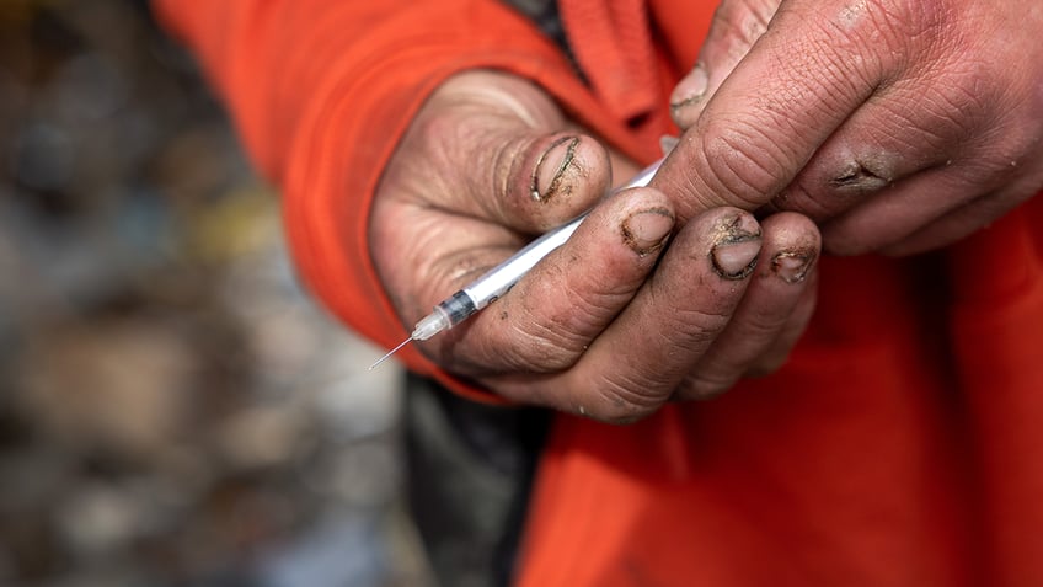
Width-wise, the syringe barrel comes in at 0.2 in.
The distance between the lens and the syringe is 13.3 in.
The distance from the camera to the syringe barrel is 13.3 in.
